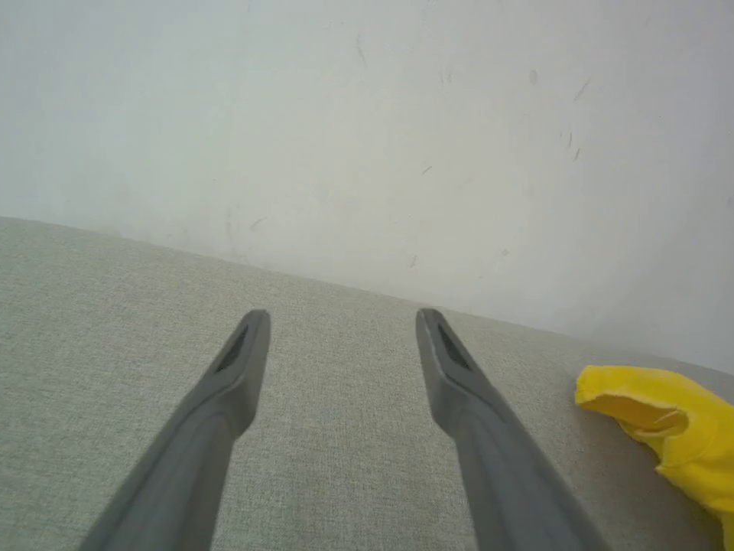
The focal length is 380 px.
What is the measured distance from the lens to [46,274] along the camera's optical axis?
288 mm

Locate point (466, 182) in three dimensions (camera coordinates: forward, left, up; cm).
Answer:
(49.9, -13.0, 12.2)

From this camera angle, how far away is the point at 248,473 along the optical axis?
191 millimetres

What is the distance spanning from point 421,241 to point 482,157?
0.137 meters

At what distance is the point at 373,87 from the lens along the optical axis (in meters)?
0.435

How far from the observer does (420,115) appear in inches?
17.83

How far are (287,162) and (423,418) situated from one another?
351 mm

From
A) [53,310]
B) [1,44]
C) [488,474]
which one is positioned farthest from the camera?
[1,44]

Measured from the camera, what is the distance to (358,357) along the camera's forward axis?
0.978 feet

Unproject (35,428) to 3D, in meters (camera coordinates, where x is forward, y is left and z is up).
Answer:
(0.180, 0.166, -0.077)

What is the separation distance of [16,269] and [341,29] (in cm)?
38.4

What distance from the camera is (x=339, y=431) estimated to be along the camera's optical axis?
0.228 metres

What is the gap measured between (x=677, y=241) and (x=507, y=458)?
668 mm

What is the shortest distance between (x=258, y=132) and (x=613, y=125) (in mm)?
442

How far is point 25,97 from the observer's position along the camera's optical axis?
416 mm

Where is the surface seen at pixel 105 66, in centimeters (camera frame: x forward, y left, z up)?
(40.7, 29.9, 23.8)

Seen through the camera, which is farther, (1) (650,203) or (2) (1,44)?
(1) (650,203)

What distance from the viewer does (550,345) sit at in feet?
1.394

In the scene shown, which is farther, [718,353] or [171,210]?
[718,353]

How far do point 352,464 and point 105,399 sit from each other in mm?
142

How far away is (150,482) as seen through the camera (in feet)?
0.203

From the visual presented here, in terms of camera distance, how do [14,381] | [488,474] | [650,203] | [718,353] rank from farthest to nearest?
1. [718,353]
2. [650,203]
3. [14,381]
4. [488,474]

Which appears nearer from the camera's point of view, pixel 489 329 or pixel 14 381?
pixel 14 381
